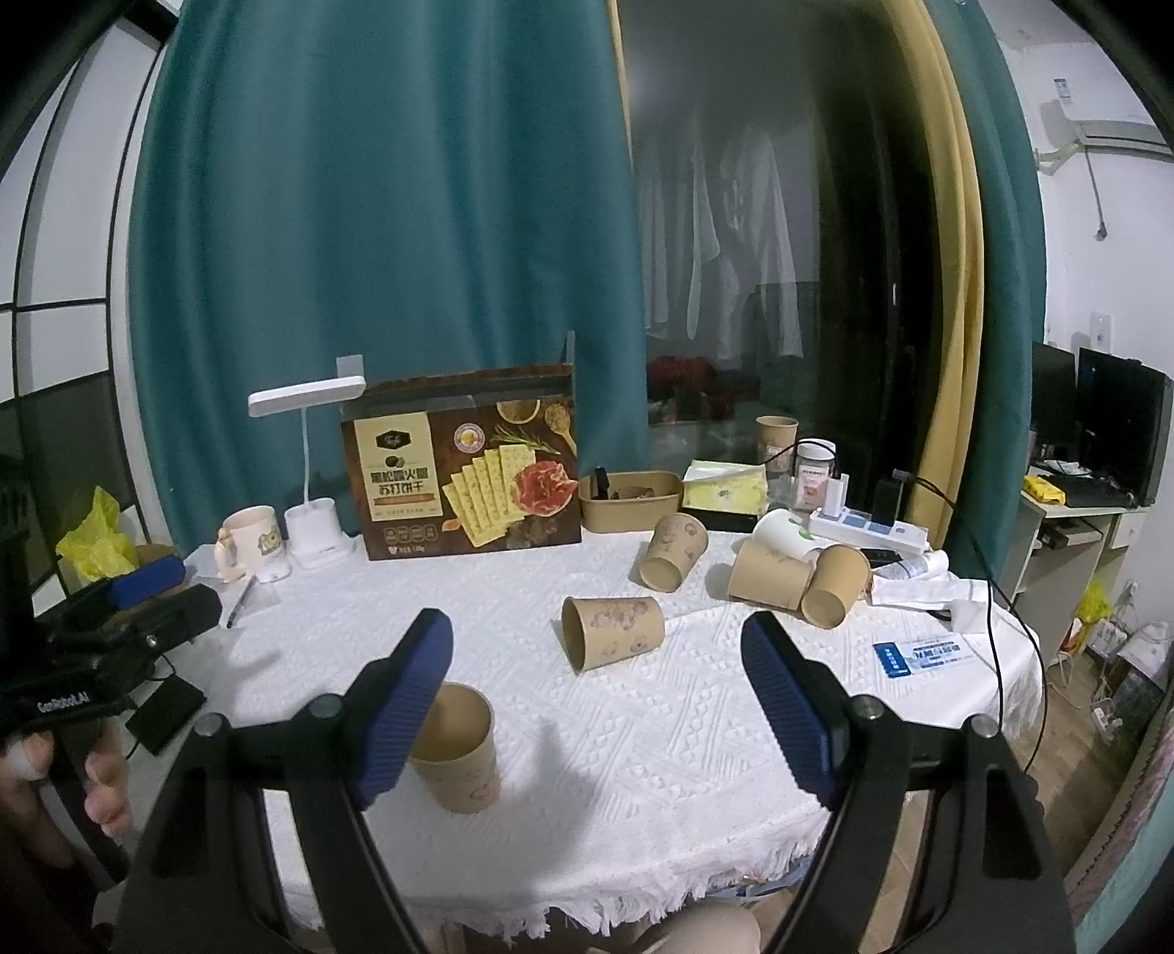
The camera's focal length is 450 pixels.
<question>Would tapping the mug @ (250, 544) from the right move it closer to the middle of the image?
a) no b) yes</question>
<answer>a)</answer>
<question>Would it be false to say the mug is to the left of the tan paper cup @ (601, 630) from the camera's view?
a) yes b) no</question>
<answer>b)</answer>
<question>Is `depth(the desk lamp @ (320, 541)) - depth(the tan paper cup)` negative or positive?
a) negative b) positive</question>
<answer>b)</answer>
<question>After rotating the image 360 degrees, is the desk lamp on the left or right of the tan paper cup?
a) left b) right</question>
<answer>a)</answer>
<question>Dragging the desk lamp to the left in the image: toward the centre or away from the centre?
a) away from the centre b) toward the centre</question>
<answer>a)</answer>
